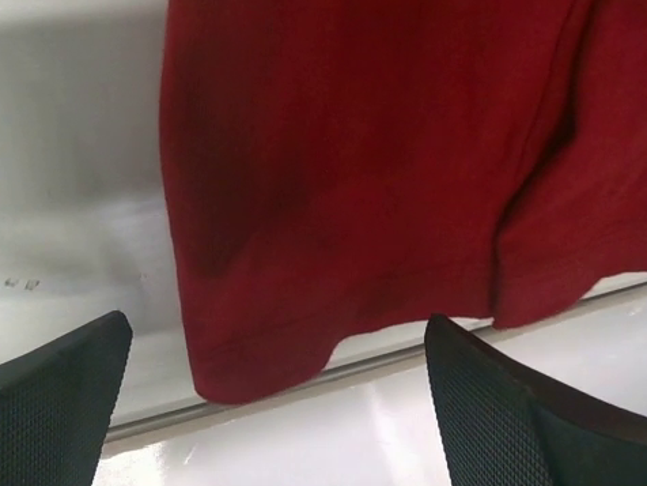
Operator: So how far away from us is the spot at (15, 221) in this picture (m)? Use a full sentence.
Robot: The z-distance from the camera to the spot at (15, 221) is 0.128 metres.
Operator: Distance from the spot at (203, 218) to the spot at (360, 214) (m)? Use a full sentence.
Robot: The distance of the spot at (360, 214) from the spot at (203, 218) is about 0.048 metres.
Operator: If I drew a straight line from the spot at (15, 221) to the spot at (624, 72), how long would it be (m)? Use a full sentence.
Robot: The 3D distance between the spot at (15, 221) and the spot at (624, 72) comes to 0.161 metres.
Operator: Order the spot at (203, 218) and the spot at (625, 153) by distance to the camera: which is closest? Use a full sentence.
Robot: In the comparison between the spot at (203, 218) and the spot at (625, 153), the closer to the camera is the spot at (203, 218).
